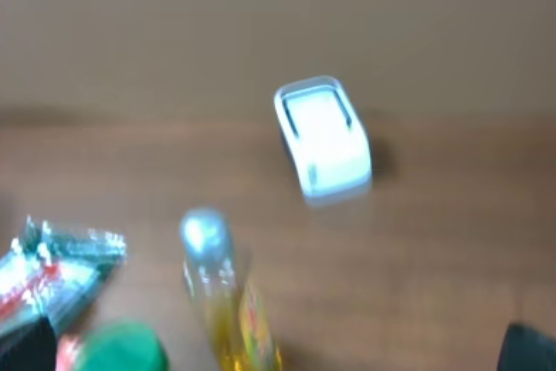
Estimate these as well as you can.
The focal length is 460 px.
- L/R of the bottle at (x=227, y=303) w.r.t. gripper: Left
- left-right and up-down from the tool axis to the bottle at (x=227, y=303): Left by 3 cm, then down by 13 cm
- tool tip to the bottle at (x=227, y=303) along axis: 17 cm
